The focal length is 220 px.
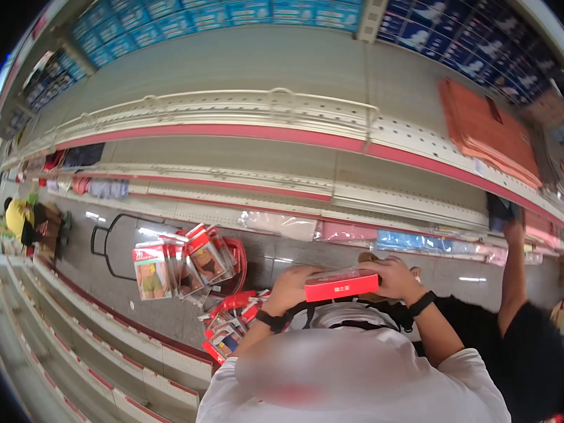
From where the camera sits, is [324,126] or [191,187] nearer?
[324,126]

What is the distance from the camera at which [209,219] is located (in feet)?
4.359

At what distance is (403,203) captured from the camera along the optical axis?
608mm

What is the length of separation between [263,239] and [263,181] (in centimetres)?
89.8

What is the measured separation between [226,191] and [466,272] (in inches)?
86.46

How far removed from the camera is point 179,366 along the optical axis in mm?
1028

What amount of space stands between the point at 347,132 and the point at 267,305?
38.3 centimetres

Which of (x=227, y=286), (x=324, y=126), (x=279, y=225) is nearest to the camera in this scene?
(x=324, y=126)

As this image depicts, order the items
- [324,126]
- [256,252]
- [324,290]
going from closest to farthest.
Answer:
1. [324,126]
2. [324,290]
3. [256,252]

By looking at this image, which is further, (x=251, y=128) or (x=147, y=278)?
(x=147, y=278)

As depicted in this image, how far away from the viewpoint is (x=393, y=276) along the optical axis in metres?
0.394

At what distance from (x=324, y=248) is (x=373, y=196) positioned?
86.7 centimetres

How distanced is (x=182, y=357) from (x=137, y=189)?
1.094 meters

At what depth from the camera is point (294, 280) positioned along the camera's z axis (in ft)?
1.553

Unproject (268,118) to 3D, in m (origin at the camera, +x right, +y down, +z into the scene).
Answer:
(-0.022, -0.139, 0.306)

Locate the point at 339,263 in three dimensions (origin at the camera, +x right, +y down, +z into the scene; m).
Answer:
(0.405, 0.366, 1.458)

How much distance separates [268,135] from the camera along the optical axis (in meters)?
0.319

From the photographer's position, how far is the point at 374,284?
34.3cm

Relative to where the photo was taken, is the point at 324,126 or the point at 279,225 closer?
the point at 324,126

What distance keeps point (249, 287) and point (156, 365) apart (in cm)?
96.0

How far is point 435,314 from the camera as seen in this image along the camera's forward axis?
32.3 centimetres

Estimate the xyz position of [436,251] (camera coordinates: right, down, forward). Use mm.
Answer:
(1047, 259, 1194)

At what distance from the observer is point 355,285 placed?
0.349 meters
